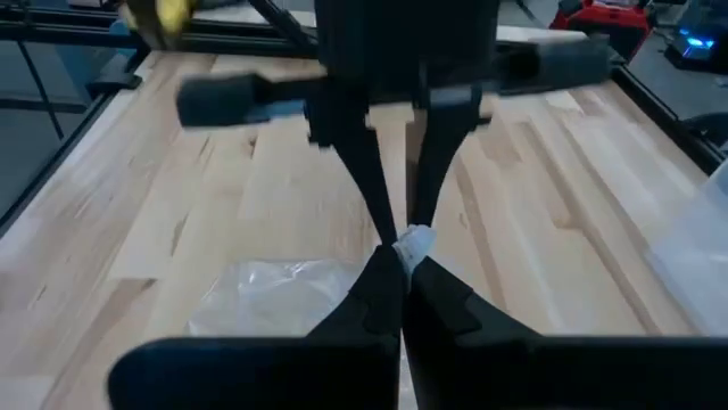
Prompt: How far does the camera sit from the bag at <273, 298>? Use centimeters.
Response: 28.8cm

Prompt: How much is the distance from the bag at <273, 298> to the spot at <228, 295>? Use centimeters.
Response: 3.5cm

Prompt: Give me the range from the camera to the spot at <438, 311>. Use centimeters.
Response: 6.7cm

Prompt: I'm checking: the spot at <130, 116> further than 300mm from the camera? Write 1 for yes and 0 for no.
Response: 1

